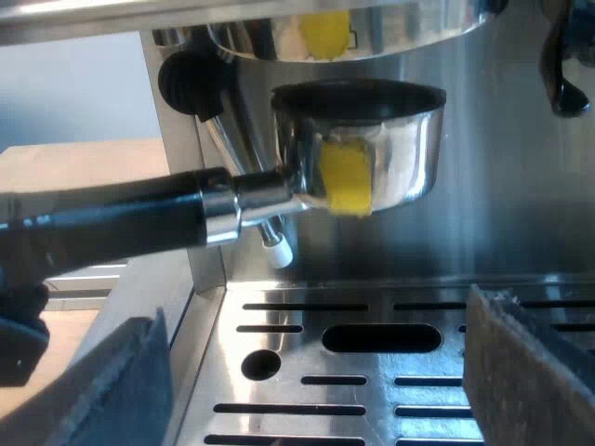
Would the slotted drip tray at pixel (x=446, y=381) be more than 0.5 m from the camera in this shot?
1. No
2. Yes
1.
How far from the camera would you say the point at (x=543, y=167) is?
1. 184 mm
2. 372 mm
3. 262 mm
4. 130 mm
3.
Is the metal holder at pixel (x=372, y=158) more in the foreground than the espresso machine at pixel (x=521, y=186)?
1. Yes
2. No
1.
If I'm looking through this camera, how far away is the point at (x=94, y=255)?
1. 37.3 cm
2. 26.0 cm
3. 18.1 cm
3.
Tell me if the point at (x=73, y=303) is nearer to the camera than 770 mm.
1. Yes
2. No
1.
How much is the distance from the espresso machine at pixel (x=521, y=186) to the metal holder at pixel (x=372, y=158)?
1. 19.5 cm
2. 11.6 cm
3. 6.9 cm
2.
